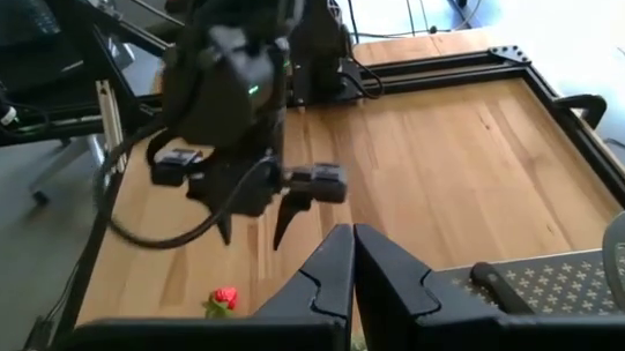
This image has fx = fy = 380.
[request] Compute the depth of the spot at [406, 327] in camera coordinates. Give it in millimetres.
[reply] Approximately 61 mm
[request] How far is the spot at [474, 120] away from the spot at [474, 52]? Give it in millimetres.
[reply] Approximately 192 mm
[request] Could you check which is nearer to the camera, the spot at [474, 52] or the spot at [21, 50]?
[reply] The spot at [474, 52]
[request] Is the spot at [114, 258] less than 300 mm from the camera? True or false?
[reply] False
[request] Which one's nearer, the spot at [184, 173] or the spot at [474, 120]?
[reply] The spot at [184, 173]
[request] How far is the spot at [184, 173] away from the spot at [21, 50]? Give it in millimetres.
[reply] Approximately 1652 mm
